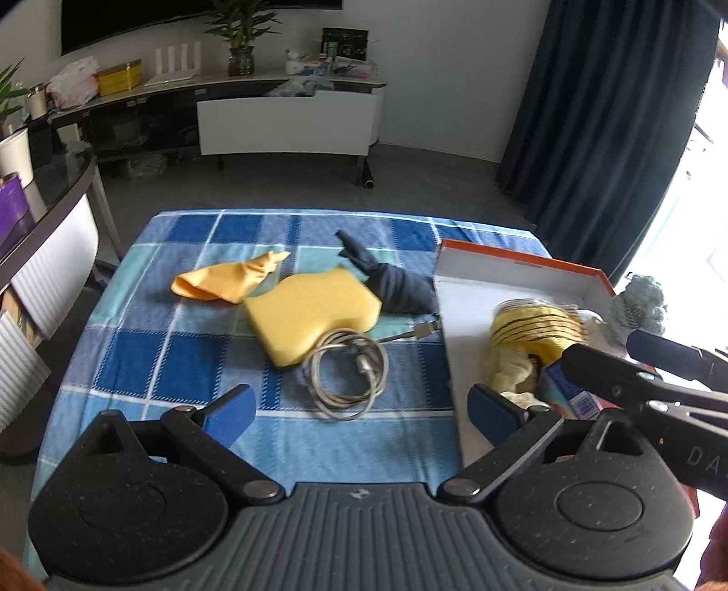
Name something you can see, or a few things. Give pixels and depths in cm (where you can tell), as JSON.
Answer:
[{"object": "orange cloth", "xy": [227, 282], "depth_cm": 29.7}, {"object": "yellow striped knit", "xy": [539, 329], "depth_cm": 25.1}, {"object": "coiled grey cable", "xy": [348, 373]}, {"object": "orange-rimmed white box", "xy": [518, 266], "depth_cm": 35.6}, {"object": "dark navy sock", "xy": [393, 284], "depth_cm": 30.7}, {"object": "yellow sponge", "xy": [311, 313], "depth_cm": 27.5}]

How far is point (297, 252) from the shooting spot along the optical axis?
373 mm

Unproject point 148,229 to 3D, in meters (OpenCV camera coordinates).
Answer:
(-0.285, -0.108, 0.377)

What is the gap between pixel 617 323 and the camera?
0.852 feet

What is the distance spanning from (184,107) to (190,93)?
0.210 ft

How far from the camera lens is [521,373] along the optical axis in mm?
237

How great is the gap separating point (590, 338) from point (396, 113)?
144.8 cm

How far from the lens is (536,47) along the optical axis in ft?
3.52

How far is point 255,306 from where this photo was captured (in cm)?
27.1

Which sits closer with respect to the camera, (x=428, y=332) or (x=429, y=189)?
(x=428, y=332)

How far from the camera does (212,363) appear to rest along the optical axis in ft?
0.86

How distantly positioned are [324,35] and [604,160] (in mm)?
1150

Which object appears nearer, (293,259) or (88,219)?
(293,259)

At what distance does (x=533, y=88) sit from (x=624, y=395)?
157.2 centimetres

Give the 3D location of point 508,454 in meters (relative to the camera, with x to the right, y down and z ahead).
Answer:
(0.034, 0.033, 0.069)

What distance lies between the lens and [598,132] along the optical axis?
2.712 ft

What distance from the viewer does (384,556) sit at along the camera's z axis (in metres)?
0.04

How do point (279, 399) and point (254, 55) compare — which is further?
point (254, 55)
